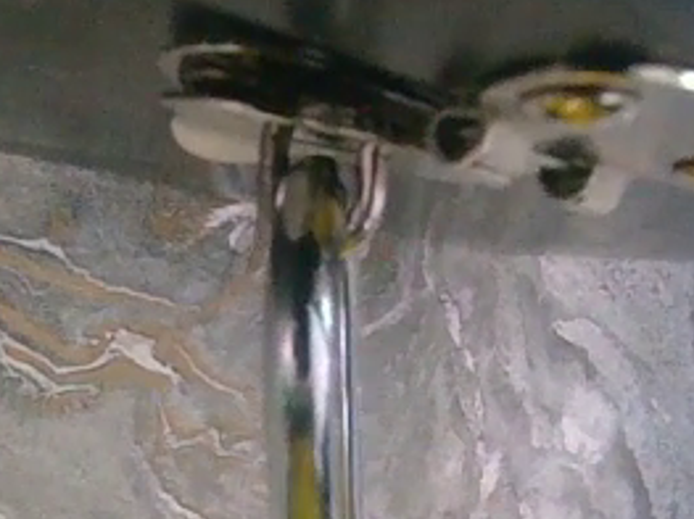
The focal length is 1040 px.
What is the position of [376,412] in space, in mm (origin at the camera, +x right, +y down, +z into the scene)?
(4, 24, 161)

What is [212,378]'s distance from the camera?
135mm

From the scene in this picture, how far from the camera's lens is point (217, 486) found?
0.446 ft

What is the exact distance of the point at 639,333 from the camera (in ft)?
0.754

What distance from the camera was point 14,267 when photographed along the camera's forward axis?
0.112m

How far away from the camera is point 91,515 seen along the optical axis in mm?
120

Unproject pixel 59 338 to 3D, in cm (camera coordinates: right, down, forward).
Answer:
(-3.3, 0.9, 11.7)

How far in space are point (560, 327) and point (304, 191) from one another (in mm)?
137

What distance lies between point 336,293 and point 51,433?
2.13 inches

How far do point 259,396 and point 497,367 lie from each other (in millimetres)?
60

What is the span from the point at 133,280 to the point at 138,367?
0.42 inches

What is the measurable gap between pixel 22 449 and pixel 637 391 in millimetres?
156

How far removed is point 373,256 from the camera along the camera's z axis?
158mm

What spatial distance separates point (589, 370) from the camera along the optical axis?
21.4 centimetres

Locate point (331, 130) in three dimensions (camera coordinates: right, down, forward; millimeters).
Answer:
(-1, -9, 76)

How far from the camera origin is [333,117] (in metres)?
0.075

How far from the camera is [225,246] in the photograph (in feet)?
0.446
